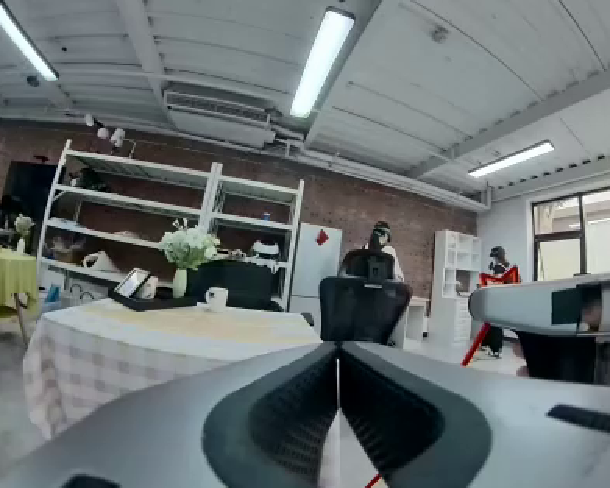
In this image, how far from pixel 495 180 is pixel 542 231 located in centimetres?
127.9

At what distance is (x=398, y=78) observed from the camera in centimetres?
182.6

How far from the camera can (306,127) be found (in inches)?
116.14

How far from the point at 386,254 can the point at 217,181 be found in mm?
1989

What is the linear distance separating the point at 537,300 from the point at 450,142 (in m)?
3.397

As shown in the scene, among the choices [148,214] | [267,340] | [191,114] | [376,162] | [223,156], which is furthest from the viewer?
[376,162]

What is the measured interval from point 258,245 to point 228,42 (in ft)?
6.688

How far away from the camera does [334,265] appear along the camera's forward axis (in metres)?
2.722

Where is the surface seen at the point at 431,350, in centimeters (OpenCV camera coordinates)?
(167.8, 147.6, 278.2)

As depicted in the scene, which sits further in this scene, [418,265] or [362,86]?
[418,265]

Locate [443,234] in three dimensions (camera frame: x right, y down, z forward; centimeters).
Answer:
(234.0, -14.2, 355.7)

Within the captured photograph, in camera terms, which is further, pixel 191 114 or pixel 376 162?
pixel 376 162

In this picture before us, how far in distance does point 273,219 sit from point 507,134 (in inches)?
121.20

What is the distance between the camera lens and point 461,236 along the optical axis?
3.594 meters

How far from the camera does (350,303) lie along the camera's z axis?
120.2 centimetres

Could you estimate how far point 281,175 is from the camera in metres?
3.276

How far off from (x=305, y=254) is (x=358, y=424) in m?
2.562

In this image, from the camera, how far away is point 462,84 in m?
1.654

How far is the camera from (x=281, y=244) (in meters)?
3.136

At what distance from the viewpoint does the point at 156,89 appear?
86.23 inches

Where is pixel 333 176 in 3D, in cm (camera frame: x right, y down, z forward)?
(41.5, -102.0, 345.3)

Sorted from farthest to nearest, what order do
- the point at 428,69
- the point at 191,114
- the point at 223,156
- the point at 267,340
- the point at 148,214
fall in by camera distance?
1. the point at 223,156
2. the point at 148,214
3. the point at 191,114
4. the point at 428,69
5. the point at 267,340

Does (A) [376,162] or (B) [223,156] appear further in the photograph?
(A) [376,162]
